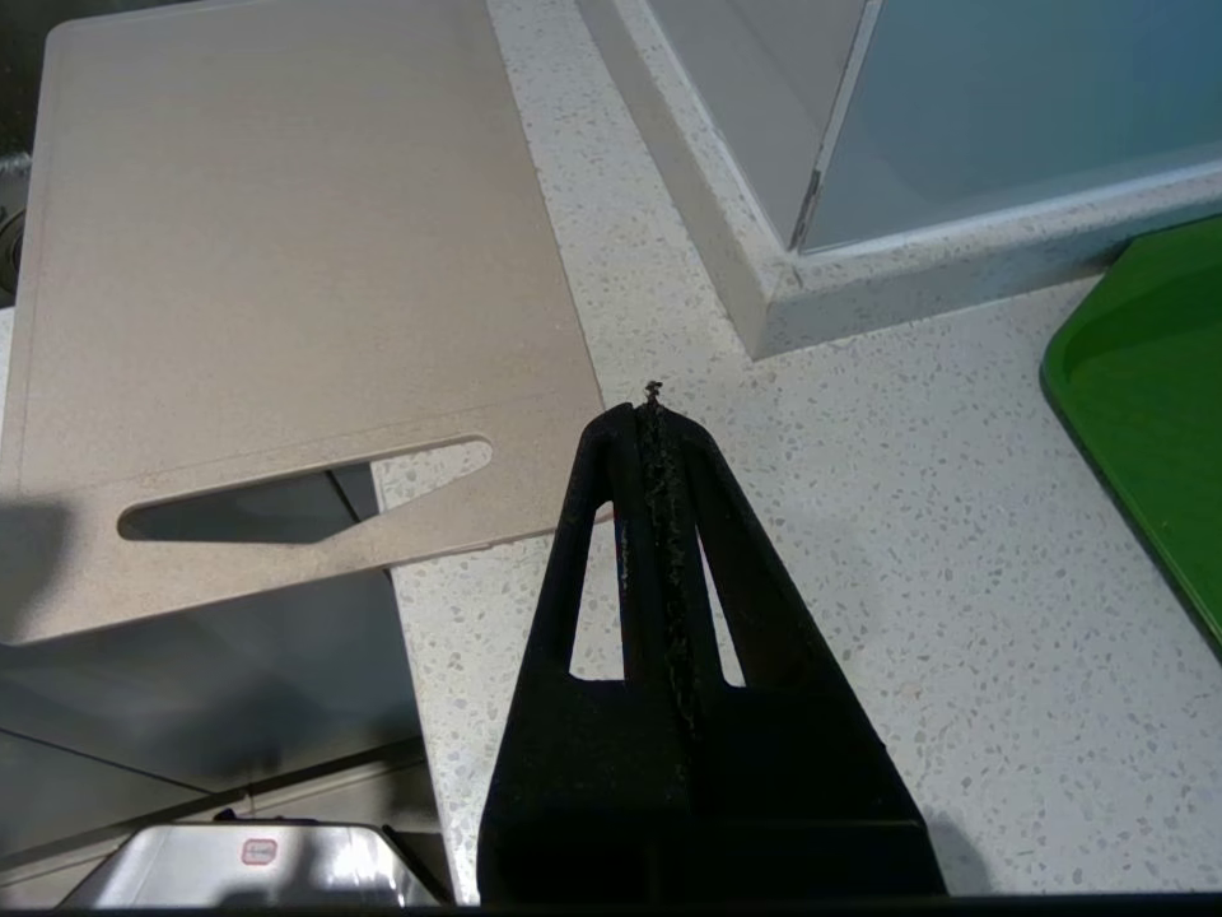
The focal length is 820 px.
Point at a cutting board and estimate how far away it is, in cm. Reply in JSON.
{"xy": [283, 292], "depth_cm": 36.4}
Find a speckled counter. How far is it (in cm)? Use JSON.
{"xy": [894, 534], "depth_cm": 30.2}
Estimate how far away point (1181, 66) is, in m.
0.279
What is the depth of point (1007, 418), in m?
0.325
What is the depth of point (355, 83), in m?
0.428
